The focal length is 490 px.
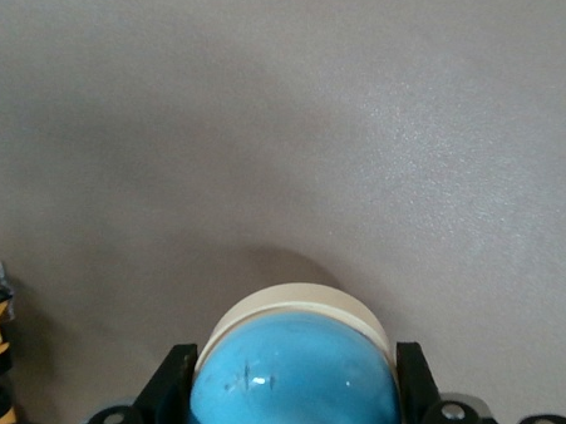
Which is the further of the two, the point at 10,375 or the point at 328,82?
the point at 10,375

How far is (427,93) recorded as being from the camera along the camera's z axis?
6.86 inches

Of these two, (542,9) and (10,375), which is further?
(10,375)

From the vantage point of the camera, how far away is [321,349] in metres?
0.124

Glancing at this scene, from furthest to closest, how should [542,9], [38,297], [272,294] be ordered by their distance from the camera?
[38,297], [542,9], [272,294]

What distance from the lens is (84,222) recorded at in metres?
0.185

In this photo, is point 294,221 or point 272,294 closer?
point 272,294

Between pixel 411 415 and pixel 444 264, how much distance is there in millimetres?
72

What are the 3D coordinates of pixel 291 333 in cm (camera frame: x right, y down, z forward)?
(0.3, 3.1, 12.8)

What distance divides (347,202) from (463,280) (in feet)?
0.182

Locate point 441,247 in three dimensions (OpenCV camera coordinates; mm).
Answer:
(61, 14, 183)

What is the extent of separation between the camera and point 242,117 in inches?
6.99

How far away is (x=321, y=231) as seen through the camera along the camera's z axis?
18.3cm

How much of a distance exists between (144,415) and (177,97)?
106mm

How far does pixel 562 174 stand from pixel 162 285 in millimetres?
159

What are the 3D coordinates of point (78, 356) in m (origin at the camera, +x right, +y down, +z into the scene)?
(-0.077, 0.054, 0.193)

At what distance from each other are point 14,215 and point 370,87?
0.138 metres

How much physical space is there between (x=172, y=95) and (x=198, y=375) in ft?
0.318

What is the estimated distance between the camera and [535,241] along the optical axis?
182 millimetres

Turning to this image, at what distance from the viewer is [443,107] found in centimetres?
17.5

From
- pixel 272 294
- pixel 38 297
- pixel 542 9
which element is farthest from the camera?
pixel 38 297

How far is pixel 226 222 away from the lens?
184 millimetres

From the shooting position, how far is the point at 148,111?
0.178 m
